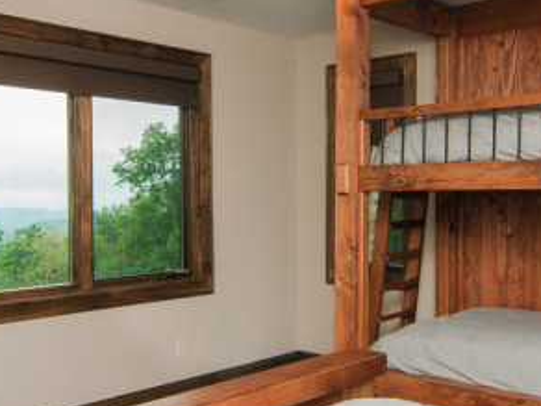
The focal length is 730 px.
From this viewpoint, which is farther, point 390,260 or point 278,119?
point 278,119

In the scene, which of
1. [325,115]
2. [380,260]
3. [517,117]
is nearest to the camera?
[517,117]

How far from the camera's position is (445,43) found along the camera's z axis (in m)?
4.44

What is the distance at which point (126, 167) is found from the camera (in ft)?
14.3

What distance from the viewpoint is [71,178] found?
4054 mm

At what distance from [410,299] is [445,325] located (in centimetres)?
106

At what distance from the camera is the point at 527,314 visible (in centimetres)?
389

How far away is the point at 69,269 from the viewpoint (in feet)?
13.3

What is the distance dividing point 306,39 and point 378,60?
67 cm

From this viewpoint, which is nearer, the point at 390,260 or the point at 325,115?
the point at 390,260

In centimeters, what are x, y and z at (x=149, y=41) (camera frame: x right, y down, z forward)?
(-72, -97, 436)

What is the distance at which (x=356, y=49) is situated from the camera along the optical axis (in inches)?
139

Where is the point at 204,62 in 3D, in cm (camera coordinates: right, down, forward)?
(-42, -91, 468)

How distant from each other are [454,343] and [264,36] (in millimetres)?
2724

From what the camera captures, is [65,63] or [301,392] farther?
[65,63]

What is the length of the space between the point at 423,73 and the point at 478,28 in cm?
46

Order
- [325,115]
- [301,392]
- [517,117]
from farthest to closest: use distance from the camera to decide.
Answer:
[325,115] > [517,117] > [301,392]

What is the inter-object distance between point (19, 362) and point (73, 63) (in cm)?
160

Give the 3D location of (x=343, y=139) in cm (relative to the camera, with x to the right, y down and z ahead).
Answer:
(35, -30, 348)

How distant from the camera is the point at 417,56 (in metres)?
4.68

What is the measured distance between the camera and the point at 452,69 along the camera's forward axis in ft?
14.5

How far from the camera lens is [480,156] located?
10.4 ft

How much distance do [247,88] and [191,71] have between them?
0.52 m
